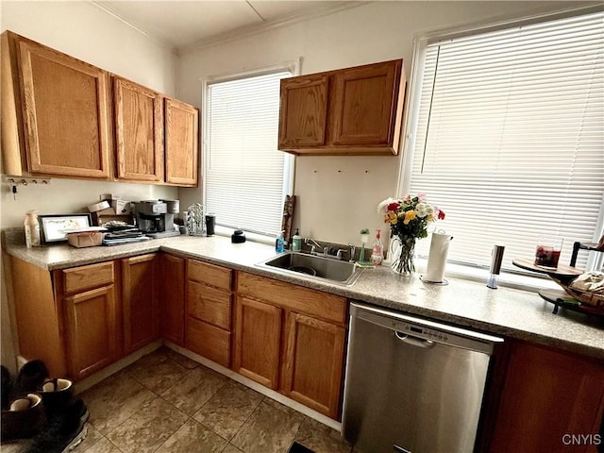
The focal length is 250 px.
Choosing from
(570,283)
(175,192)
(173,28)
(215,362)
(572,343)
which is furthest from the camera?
(175,192)

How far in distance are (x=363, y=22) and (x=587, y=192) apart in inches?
68.7

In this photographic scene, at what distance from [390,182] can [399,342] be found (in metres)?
1.08

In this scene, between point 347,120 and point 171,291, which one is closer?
point 347,120

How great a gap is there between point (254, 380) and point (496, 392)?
1.36 metres

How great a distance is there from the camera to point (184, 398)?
164cm

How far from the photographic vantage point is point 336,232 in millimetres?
1999

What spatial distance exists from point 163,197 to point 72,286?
1338mm

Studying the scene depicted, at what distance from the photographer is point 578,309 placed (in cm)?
110

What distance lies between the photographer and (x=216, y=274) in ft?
5.65

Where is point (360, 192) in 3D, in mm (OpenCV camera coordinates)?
(444, -263, 1892)

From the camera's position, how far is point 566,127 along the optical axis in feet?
4.49

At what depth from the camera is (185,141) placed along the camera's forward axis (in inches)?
94.3

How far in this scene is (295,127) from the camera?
5.66 ft

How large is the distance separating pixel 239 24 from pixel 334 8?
0.84m

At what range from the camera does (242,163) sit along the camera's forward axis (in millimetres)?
2395

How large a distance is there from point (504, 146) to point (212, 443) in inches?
94.7

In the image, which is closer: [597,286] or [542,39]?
[597,286]

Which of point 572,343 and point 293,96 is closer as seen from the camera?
point 572,343

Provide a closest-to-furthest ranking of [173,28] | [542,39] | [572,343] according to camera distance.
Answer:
1. [572,343]
2. [542,39]
3. [173,28]

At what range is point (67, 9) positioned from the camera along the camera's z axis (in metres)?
1.77

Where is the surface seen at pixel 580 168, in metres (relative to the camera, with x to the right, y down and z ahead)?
(1.53, -0.32, 1.36)

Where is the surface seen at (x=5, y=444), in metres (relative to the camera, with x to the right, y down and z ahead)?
(-1.52, 1.12, 1.27)
